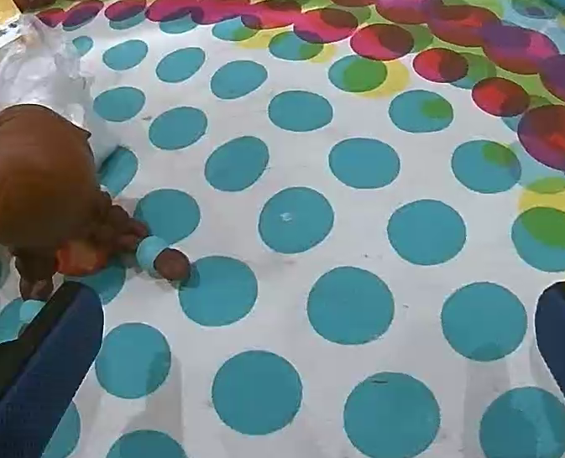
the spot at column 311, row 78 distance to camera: 206 mm
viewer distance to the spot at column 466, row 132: 177 mm
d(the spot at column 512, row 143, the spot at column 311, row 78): 86 mm
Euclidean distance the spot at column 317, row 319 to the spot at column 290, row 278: 16 mm
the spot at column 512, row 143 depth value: 171 mm
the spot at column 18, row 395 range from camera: 78 mm
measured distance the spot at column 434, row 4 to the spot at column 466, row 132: 89 mm
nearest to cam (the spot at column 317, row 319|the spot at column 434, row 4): the spot at column 317, row 319
